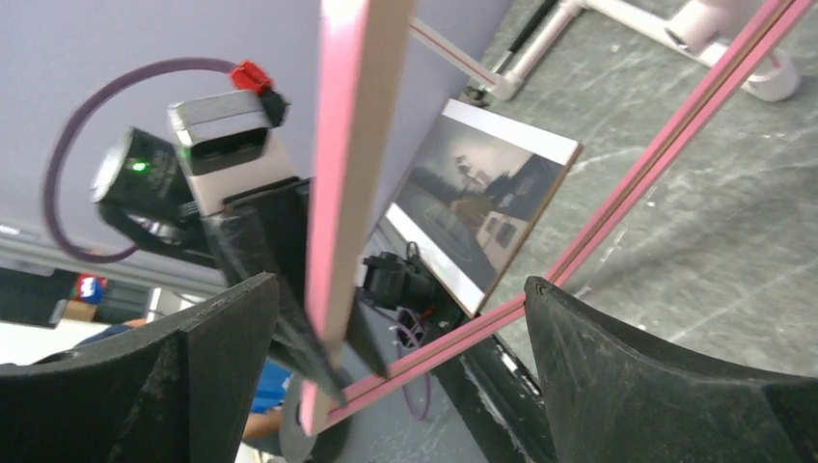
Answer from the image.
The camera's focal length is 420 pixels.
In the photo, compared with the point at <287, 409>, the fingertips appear higher.
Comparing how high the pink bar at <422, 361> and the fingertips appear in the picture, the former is lower.
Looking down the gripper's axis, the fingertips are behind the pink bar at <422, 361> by 0.048 metres.
